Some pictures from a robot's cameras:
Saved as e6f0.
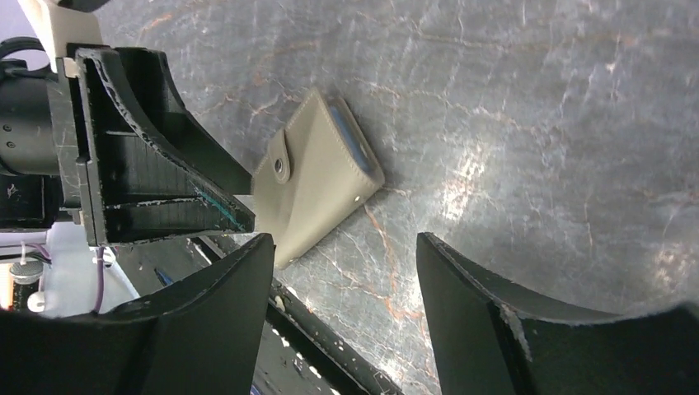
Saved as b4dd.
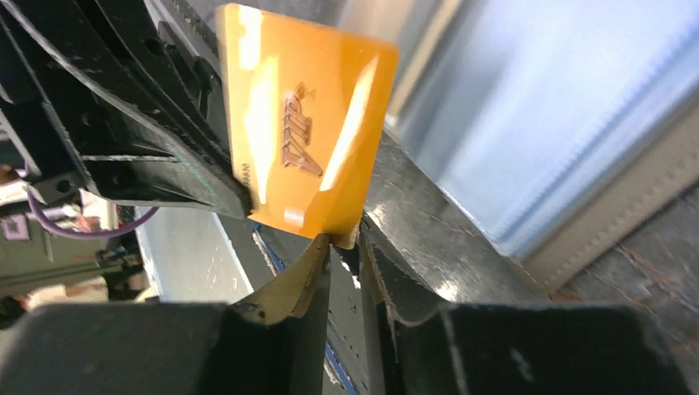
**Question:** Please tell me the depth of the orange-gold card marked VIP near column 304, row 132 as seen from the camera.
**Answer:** Approx. 11.8 cm

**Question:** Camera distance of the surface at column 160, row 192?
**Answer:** Approx. 16.3 cm

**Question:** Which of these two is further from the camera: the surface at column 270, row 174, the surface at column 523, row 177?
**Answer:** The surface at column 270, row 174

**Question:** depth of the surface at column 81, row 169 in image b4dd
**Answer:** Approx. 16.4 cm

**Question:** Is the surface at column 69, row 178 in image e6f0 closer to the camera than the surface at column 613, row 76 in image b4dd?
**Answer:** Nope

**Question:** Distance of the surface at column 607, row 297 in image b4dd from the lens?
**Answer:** Approx. 10.4 cm

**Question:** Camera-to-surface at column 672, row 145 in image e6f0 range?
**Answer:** Approx. 13.3 cm

